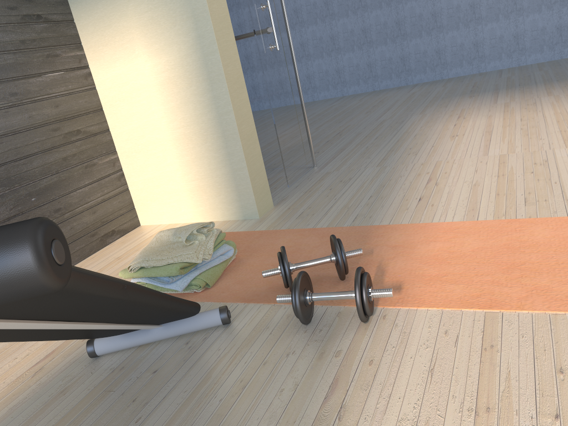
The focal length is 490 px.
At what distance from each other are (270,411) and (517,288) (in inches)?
34.1

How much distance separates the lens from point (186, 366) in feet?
5.07

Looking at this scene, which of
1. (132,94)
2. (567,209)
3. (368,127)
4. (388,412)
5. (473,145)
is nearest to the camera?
(388,412)

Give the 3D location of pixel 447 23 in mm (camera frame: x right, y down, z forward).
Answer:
(2256, -2607, 6771)

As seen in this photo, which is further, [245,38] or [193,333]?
[245,38]

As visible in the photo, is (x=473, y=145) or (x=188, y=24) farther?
(x=473, y=145)

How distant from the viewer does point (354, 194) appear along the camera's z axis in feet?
9.29

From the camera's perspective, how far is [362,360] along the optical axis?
139cm

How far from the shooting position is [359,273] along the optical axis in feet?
4.98

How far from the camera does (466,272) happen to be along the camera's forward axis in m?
1.72

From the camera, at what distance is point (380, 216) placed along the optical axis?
95.2 inches

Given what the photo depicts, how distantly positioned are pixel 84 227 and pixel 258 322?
1.52m

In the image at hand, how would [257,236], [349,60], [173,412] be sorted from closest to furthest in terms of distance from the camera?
[173,412]
[257,236]
[349,60]

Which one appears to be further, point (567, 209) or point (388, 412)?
point (567, 209)

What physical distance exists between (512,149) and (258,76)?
1.80 meters

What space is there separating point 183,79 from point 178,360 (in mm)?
1618

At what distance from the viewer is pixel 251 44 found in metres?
3.53

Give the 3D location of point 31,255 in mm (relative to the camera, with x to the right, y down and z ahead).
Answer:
(-248, 42, 484)

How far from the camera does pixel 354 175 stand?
3.23 metres

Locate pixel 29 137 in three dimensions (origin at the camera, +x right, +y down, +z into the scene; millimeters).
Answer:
(-1295, -385, 2500)

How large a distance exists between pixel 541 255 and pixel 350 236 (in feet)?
2.63

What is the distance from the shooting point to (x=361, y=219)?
7.98 ft

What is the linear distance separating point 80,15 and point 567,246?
8.80 ft
